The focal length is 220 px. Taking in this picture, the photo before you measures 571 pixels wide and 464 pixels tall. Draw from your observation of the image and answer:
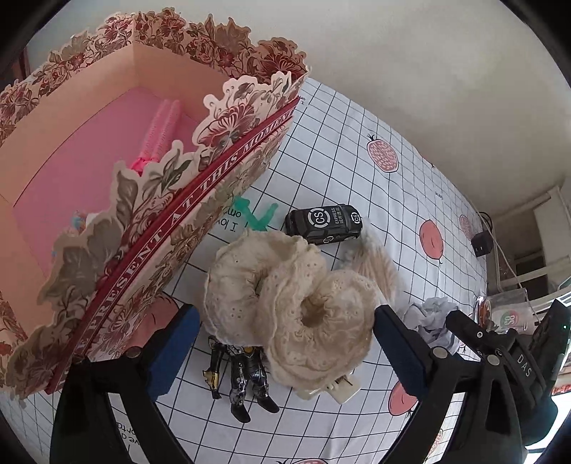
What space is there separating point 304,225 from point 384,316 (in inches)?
3.88

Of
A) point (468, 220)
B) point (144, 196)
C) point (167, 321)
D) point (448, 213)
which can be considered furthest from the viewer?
point (468, 220)

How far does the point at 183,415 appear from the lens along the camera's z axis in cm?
12.0

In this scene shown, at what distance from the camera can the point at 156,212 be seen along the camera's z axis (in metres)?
0.074

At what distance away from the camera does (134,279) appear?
3.25 inches

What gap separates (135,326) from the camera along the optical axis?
0.124 meters

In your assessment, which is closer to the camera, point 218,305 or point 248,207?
point 218,305

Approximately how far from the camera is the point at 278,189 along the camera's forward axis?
207 mm

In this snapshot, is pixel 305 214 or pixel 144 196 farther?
pixel 305 214

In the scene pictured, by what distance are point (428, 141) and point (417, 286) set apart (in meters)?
0.345

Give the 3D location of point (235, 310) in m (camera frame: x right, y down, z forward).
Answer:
(-0.027, 0.036, 0.116)

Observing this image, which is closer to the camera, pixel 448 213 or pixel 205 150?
pixel 205 150

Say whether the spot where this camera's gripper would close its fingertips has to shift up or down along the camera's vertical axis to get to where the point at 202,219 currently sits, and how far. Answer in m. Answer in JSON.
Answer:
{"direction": "up", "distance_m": 0.050}

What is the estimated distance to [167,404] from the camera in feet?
0.391

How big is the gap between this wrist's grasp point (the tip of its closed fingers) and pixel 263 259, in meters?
0.030

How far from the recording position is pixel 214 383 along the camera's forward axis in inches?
4.68

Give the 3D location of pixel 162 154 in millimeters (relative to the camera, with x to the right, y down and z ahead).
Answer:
(-102, -76, 153)

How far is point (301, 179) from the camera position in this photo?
0.720ft

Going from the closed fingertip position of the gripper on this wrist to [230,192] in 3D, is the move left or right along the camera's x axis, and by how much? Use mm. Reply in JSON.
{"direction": "left", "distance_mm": 36}

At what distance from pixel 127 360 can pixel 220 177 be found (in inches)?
3.80

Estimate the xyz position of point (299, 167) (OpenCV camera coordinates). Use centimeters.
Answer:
(1.6, -8.3, 22.4)

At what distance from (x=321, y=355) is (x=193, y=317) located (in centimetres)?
7.1

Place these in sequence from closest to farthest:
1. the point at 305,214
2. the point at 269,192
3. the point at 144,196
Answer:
1. the point at 144,196
2. the point at 305,214
3. the point at 269,192

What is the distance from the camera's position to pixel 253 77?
7.2cm

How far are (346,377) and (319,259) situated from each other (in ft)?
0.293

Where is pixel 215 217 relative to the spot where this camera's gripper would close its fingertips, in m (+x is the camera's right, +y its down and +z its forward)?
(-0.051, -0.055, 0.026)

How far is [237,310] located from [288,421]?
12.5 cm
